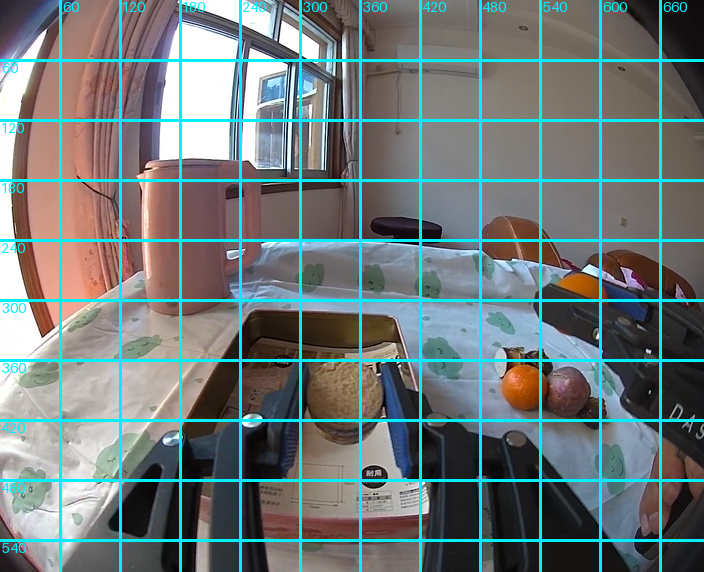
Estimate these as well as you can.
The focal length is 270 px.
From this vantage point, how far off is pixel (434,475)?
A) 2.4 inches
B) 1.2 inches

A)

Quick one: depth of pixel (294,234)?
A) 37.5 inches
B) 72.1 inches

B)

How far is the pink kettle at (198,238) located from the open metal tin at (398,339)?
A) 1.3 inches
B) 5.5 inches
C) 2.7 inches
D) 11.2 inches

D)

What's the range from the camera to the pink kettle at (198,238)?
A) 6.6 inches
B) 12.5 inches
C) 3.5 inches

B)

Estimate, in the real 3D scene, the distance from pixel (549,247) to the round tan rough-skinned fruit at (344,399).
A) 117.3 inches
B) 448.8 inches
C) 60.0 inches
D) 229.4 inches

C)

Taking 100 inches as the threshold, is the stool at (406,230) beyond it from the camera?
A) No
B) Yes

A)

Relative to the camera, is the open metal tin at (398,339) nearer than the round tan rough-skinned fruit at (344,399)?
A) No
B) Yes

A)

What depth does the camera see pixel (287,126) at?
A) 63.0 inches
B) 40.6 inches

A)

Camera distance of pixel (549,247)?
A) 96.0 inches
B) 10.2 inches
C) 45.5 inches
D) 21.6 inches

C)

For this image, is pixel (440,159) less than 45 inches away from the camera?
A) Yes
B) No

B)

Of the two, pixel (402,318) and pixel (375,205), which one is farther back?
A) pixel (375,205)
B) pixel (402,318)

A)

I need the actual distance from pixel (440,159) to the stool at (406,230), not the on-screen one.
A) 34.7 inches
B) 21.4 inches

A)

